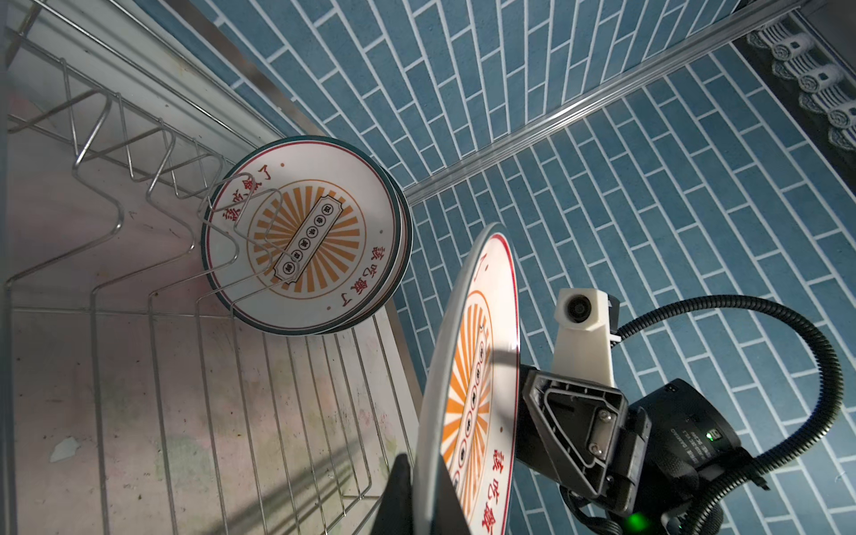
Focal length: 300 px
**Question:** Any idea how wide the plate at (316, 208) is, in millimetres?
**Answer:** Best guess: 179 millimetres.

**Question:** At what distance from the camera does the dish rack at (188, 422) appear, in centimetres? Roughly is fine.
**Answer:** I'd say 22 centimetres.

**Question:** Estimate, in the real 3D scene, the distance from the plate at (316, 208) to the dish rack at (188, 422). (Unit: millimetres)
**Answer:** My estimate is 194 millimetres.

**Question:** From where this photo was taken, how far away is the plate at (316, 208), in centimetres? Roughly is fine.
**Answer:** I'd say 29 centimetres.

